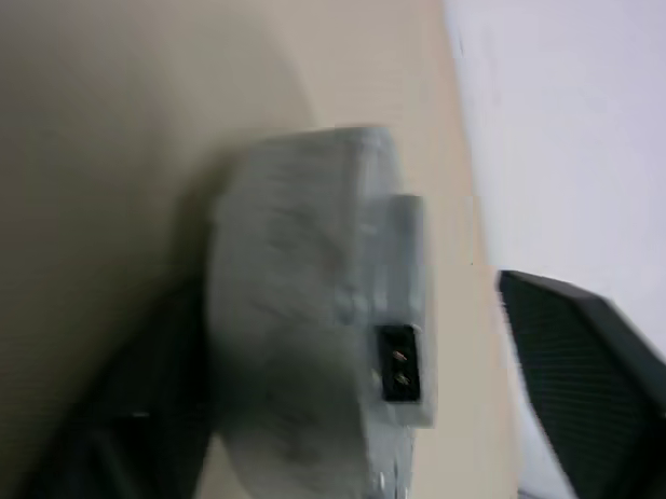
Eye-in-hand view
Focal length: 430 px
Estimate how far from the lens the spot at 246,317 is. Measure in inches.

Roughly 2.8 inches.

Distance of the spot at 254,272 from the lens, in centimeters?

I'd say 7.2 centimeters.

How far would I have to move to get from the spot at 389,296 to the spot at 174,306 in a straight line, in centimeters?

They're about 3.7 centimeters apart.

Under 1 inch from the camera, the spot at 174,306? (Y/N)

N

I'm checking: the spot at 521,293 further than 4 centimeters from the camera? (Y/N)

Y

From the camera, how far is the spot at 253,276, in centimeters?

Roughly 7.2 centimeters.

